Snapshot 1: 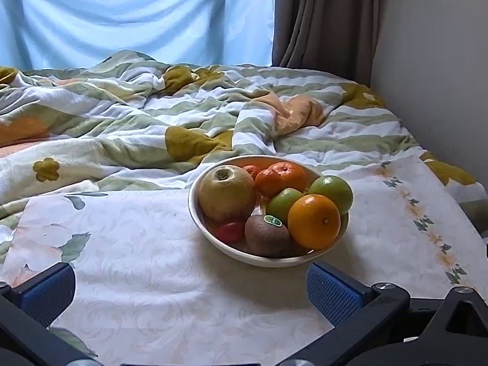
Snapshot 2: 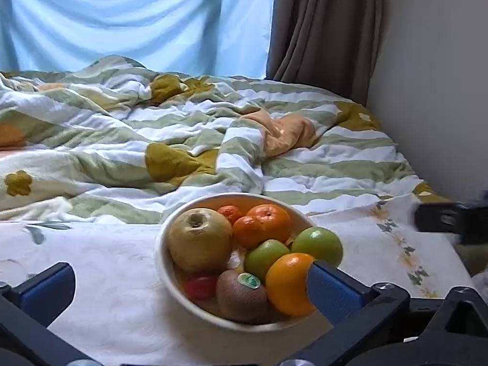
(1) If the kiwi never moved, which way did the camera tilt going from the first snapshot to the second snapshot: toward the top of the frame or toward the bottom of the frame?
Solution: toward the top of the frame
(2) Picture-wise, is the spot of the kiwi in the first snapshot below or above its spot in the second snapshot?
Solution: above
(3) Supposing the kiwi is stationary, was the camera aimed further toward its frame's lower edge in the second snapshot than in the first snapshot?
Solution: no
